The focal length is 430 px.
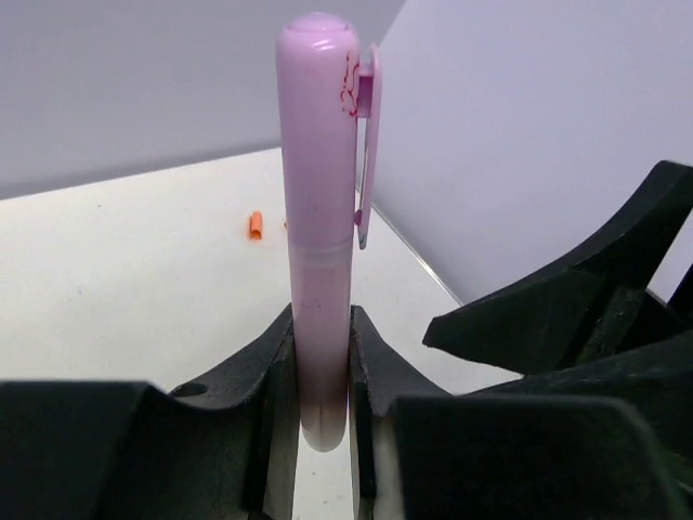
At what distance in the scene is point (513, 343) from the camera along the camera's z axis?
7.24 inches

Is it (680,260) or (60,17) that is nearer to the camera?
(60,17)

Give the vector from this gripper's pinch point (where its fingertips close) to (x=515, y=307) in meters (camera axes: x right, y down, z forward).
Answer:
(0.078, 0.001, 0.028)

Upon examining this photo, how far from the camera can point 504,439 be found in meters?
0.03

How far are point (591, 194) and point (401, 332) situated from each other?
36.6cm

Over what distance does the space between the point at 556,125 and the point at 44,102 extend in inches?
26.66

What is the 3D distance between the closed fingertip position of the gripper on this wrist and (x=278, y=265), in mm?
491

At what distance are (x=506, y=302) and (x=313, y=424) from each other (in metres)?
0.10

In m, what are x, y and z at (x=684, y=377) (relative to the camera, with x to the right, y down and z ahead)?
(0.083, 0.028, 0.102)

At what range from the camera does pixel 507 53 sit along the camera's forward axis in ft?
2.16

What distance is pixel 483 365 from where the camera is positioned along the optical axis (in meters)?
0.73

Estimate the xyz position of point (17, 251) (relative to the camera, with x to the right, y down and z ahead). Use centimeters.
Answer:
(-35.5, -1.2, 45.5)

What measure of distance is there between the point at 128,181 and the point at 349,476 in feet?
1.58

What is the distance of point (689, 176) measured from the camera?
154 mm

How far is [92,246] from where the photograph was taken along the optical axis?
503 mm

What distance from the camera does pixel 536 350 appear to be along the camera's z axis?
184 mm

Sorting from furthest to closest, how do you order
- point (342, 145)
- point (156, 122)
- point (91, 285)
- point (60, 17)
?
1. point (156, 122)
2. point (91, 285)
3. point (60, 17)
4. point (342, 145)

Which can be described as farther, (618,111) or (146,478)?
(618,111)

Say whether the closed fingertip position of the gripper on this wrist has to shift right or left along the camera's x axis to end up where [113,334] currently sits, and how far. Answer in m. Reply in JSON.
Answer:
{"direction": "left", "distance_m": 0.245}

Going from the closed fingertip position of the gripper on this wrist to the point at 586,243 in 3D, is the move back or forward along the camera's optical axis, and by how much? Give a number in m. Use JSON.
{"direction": "forward", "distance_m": 0.028}

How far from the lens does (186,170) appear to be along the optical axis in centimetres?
65.0

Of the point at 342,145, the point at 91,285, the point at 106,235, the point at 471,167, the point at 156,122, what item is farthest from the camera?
the point at 471,167

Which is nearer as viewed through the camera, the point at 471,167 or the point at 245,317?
the point at 245,317

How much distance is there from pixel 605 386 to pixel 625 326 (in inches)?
3.21

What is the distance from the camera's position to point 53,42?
40.0cm

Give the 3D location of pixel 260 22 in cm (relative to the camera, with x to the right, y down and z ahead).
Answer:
(-11.1, -31.4, 55.0)

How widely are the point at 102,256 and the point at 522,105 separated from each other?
643 mm
